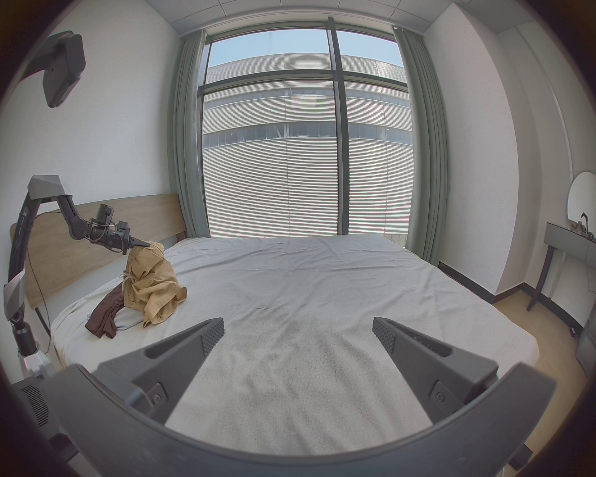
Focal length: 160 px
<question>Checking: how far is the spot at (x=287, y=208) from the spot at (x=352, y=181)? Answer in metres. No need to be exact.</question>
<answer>roughly 0.67 metres</answer>
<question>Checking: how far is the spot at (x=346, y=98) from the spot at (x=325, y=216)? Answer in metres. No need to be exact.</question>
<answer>roughly 1.21 metres</answer>
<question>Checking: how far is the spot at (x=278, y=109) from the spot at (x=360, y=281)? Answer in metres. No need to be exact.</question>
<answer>roughly 1.68 metres</answer>
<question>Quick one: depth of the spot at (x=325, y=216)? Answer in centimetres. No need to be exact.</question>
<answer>It's 160 centimetres away.</answer>
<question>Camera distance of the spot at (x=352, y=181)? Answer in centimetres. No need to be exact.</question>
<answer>Close to 141 centimetres.</answer>
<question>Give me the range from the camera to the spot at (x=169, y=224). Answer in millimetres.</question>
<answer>Around 1261 millimetres.</answer>
